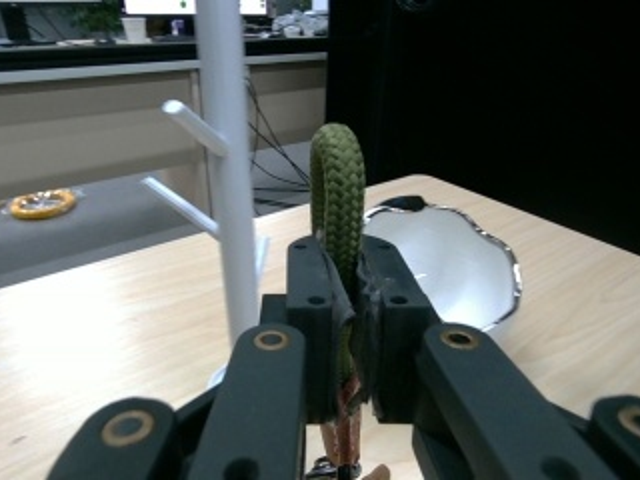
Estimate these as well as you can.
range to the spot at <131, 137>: 1.47 metres
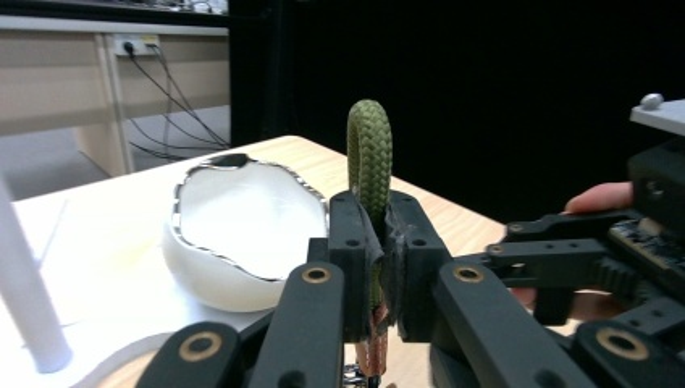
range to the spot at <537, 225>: 0.18 metres
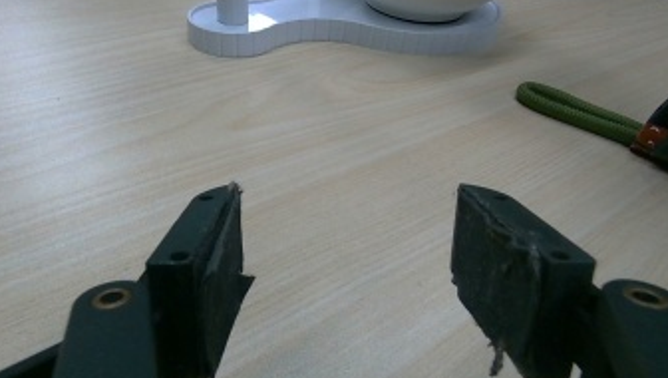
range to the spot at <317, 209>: 0.17 metres
